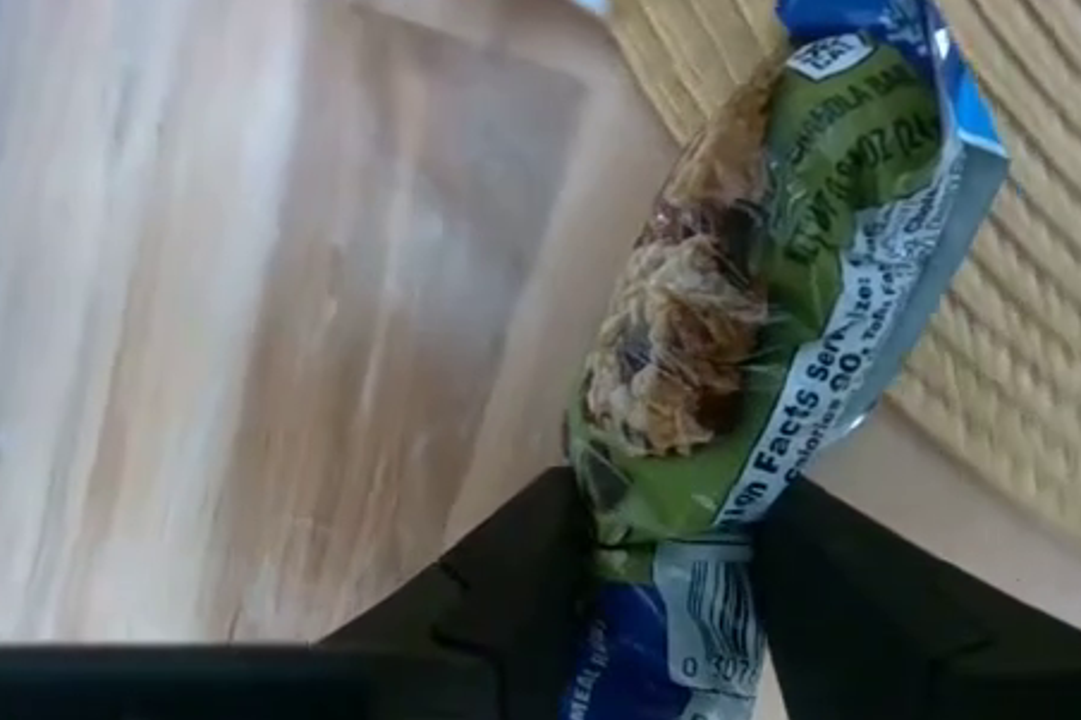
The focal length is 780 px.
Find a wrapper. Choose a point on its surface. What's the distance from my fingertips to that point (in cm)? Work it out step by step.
Where the fingertips would meet: pixel (673, 505), depth ≈ 11.0 cm
Wrapper: pixel (821, 206), depth ≈ 7.8 cm
Forward = object depth - fingertip depth = 7.8 - 11.0 = -3.2 cm
Right of the fingertips ≈ 1.2 cm
Down from the fingertips ≈ -3.5 cm
Distance = √(forward² + right² + down²) = √((-3.2)² + 1.2² + (-3.5)²) = 4.9 cm
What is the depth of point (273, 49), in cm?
10.3
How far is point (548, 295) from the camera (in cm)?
10.6
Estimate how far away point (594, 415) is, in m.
0.090
